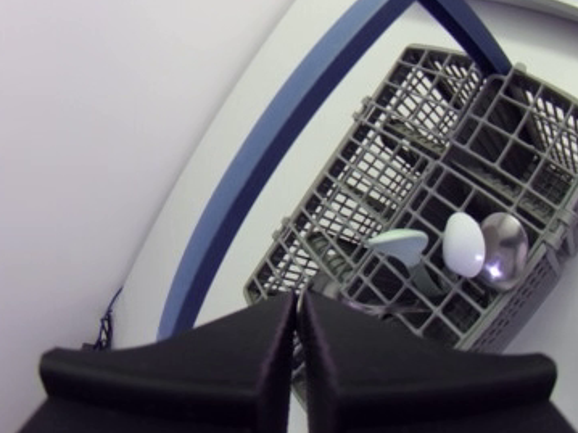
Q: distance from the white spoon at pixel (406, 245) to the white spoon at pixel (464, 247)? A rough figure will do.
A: They're about 1 inch apart.
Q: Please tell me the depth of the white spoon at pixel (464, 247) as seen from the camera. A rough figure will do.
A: Maybe 5 inches.
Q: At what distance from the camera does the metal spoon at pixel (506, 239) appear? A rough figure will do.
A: Looks like 5 inches.
